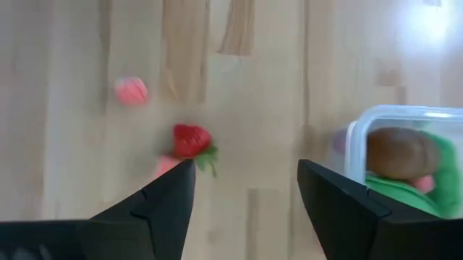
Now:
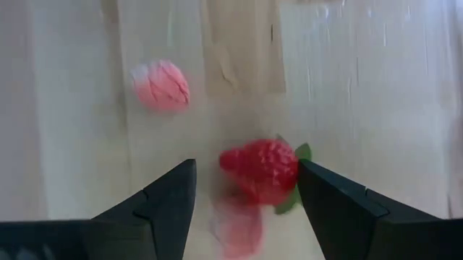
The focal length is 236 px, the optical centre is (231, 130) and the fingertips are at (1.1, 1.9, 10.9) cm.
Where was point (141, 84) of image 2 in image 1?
[119, 89]
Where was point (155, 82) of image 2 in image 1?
[128, 89]
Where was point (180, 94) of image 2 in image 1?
[142, 96]
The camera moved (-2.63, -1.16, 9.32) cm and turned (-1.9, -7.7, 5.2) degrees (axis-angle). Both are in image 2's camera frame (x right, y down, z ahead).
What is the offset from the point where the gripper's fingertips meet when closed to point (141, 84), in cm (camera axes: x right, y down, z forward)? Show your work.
Match in image 1: (119, 89)
Lens distortion: small
Corrected for the turn = (119, 89) rotated by (1.9, 7.7, -5.2) degrees = (152, 92)
Disparity in x = 152 - 141 = 11 px
Pixels from centre = 152 - 231 = -79 px
Depth = (focal length * move right - pixels from centre * move ahead) / disparity = (236 * (-2.63) - (-79) * 9.32) / 11 = (-620.68 - (-736.28)) / 11 = 115.6 / 11 = 10.5 cm
Right of the camera = (x - centre x) * depth / focal length = (141 - 231) * 10.5 / 236 = -4.0 cm
Down from the camera = (y - centre y) * depth / focal length = (84 - 130) * 10.5 / 236 = -2.0 cm
From the fingertips = (right, down, depth) - fingertips = (-4.0, -2.0, 10.5) - (1.1, 1.9, 10.9) = (-5.1, -3.9, -0.4) cm
Is that point where the fingertips would close? no
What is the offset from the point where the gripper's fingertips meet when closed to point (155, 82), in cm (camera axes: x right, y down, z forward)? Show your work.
Match in image 1: (128, 89)
Lens distortion: small
Corrected for the turn = (128, 89) rotated by (1.9, 7.7, -5.2) degrees = (160, 91)
Disparity in y = 91 - 82 = 9 px, too small to triangulate
Estimated depth ≈ 10.9 cm
Right of the camera = (x - centre x) * depth / focal length = (155 - 231) * 10.9 / 236 = -3.5 cm
Down from the camera = (y - centre y) * depth / focal length = (82 - 130) * 10.9 / 236 = -2.2 cm
From the fingertips = (right, down, depth) - fingertips = (-3.5, -2.2, 10.9) - (1.1, 1.9, 10.9) = (-4.6, -4.1, 0.0) cm
Is that point where the fingertips would close? no
